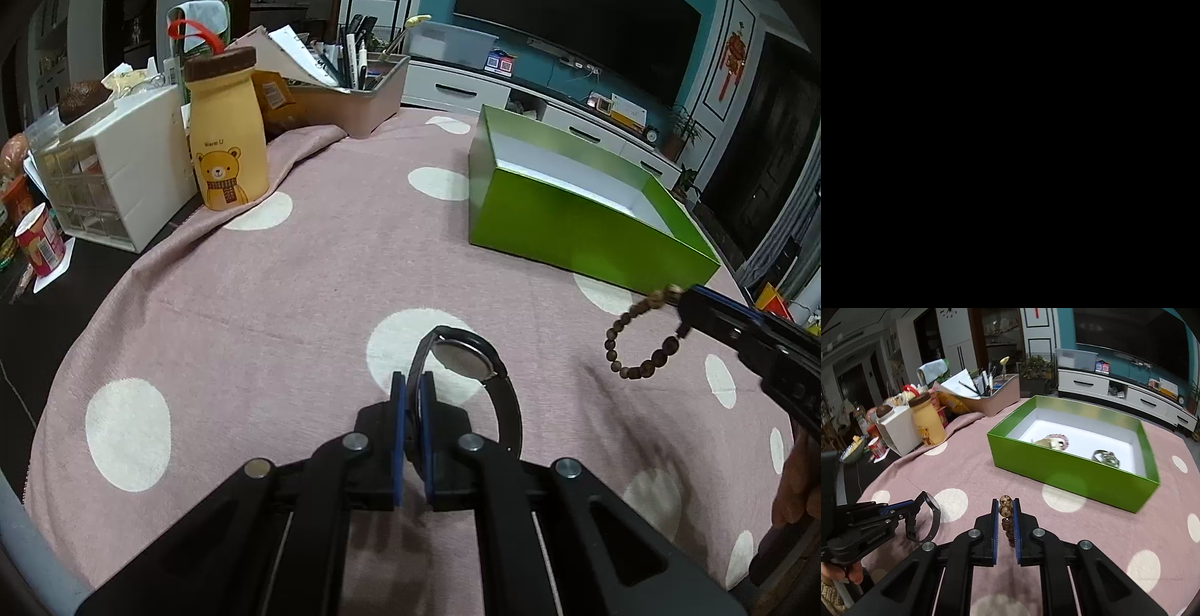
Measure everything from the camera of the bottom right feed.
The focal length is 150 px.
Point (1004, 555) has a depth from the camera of 16.8 centimetres.
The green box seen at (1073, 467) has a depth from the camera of 19.3 centimetres.
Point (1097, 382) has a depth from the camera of 133.3 centimetres.
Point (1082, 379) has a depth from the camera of 140.2 centimetres.
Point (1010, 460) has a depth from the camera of 25.5 centimetres.
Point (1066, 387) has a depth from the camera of 157.5 centimetres.
